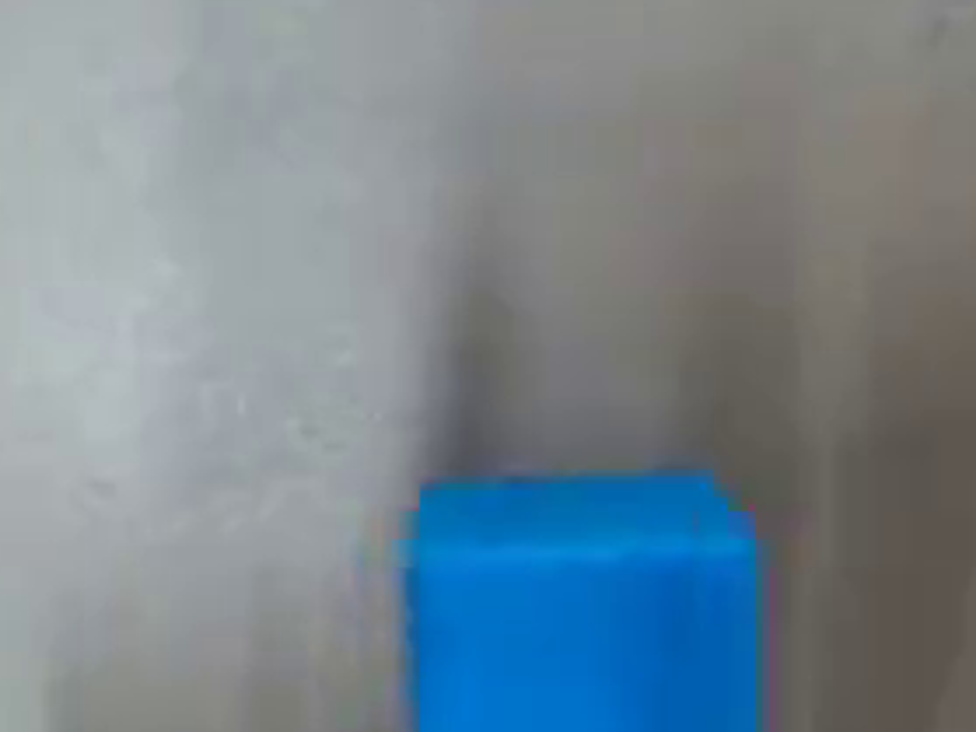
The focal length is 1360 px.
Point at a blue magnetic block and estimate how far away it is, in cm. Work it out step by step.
Position in the image: (585, 611)
Endpoints: (413, 681), (759, 668)
Span in pixels = sqrt((759 - 413)**2 + (681 - 668)**2) = 346 px
Physical span ~ 3.4 cm
Distance = focal length * physical span / span in pixels = 1360 * 3.4 / 346 = 13.4 cm
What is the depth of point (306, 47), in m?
0.155
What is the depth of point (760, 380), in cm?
16.5
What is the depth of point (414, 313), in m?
0.160
